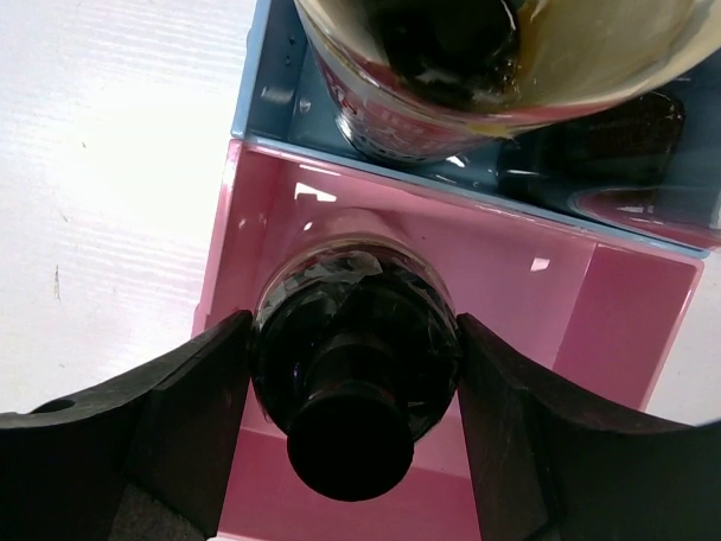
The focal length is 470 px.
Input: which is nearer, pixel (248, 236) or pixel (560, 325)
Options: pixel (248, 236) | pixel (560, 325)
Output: pixel (248, 236)
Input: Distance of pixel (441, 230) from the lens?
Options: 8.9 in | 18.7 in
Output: 8.9 in
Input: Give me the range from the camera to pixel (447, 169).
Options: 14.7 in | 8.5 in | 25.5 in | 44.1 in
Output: 8.5 in
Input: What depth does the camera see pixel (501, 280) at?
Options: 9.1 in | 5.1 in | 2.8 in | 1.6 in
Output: 9.1 in
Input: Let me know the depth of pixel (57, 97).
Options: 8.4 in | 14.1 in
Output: 8.4 in
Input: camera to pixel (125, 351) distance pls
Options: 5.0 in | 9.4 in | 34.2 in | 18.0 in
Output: 9.4 in
